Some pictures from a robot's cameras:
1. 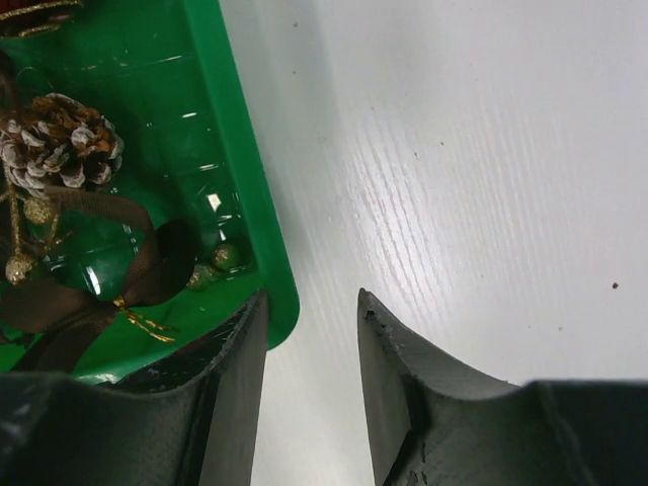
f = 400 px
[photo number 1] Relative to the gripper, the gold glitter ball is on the left.
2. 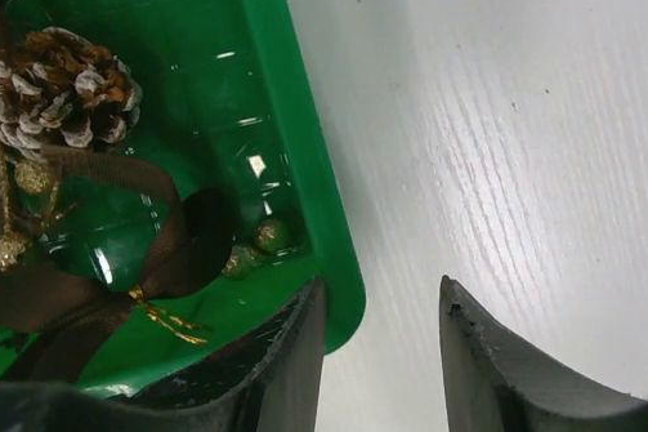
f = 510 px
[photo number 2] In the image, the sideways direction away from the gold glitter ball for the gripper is right.
